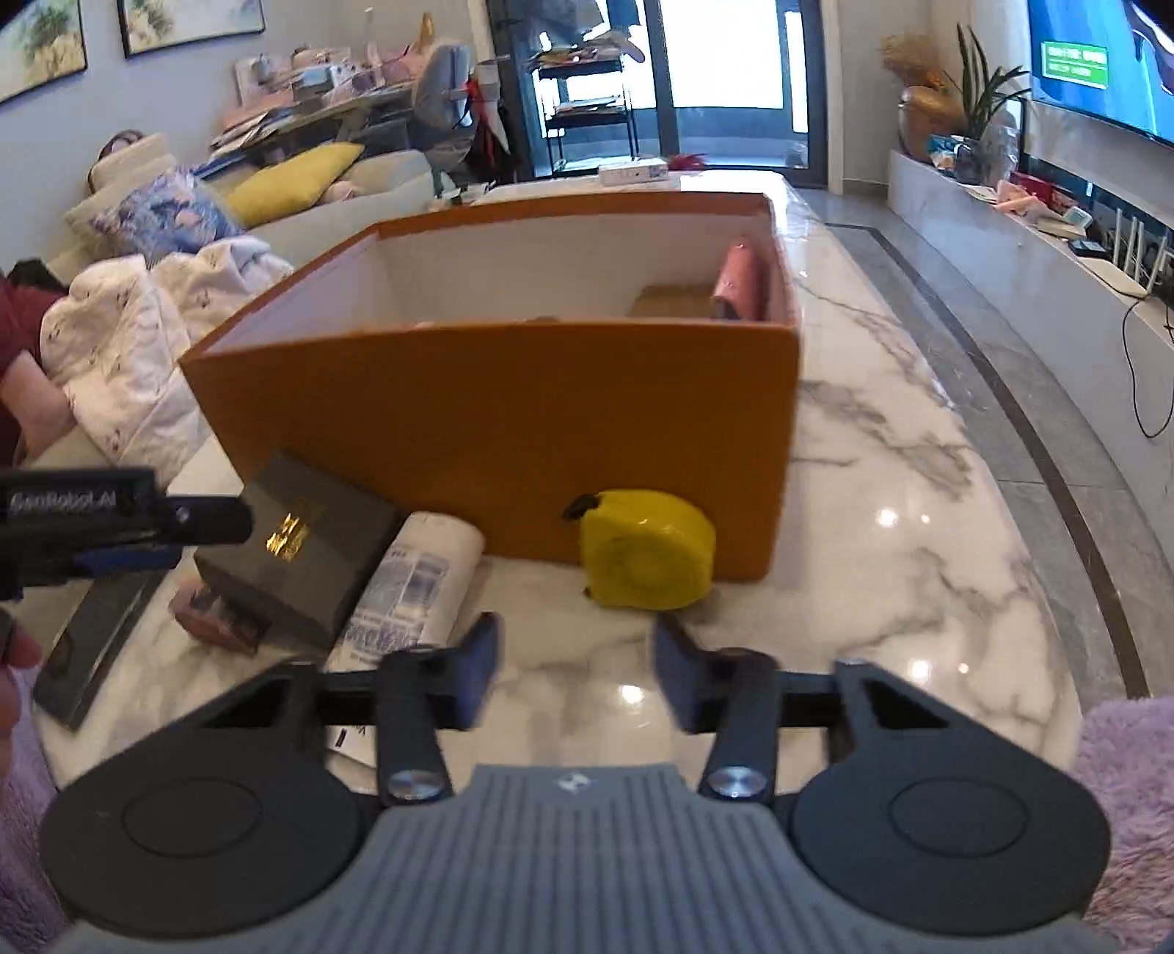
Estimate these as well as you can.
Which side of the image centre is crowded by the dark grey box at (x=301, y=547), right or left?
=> left
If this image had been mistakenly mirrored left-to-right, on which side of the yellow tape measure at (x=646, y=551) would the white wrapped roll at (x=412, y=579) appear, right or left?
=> right
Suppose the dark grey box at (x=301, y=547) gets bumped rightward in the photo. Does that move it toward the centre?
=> yes
